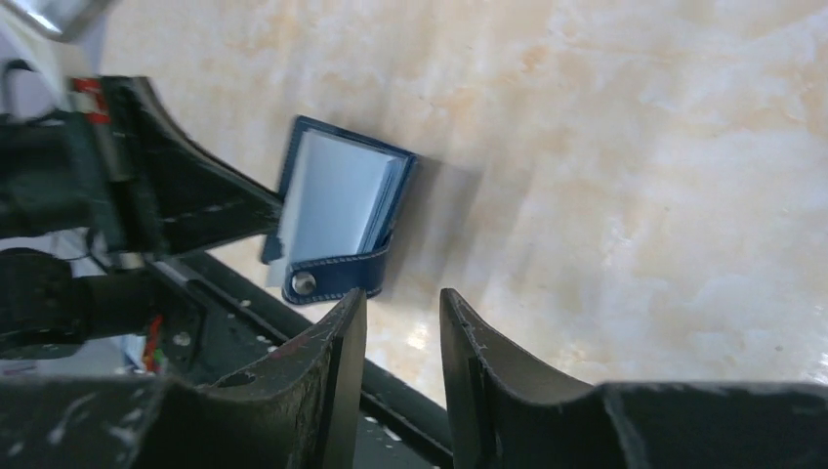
### How distant is the blue card holder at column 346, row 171 from the gripper fingertips in millimetres?
97 mm.

### Along the gripper's pointing direction, how far is the fingertip plane from the blue outer cover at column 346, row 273 in millimetres?
30 mm.

### Relative to my gripper, is the blue outer cover on the left or the right?
Left.

